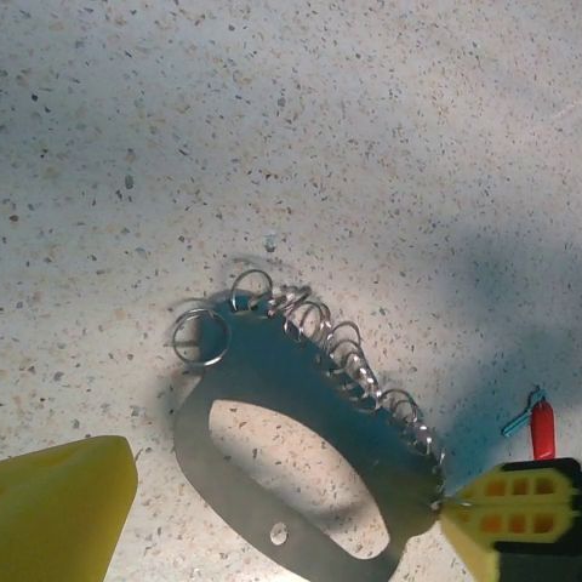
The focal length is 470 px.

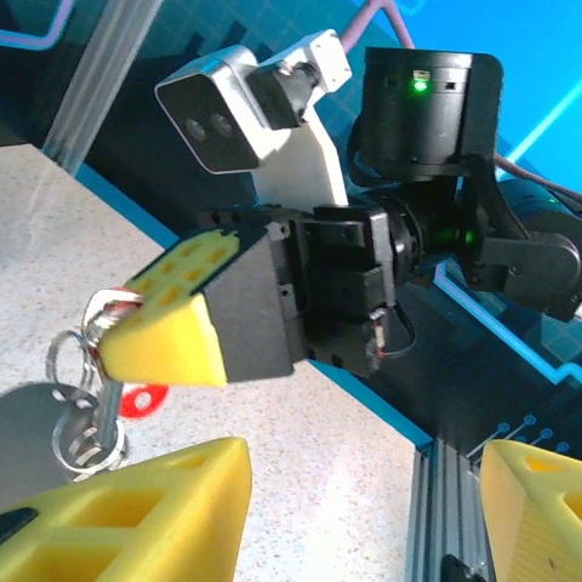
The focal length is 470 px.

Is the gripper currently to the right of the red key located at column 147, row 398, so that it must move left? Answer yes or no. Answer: yes
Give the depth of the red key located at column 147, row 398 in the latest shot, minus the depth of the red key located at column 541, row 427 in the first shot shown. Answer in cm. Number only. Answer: -15.2
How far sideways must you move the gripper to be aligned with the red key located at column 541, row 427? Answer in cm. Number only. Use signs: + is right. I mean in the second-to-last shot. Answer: 12.1
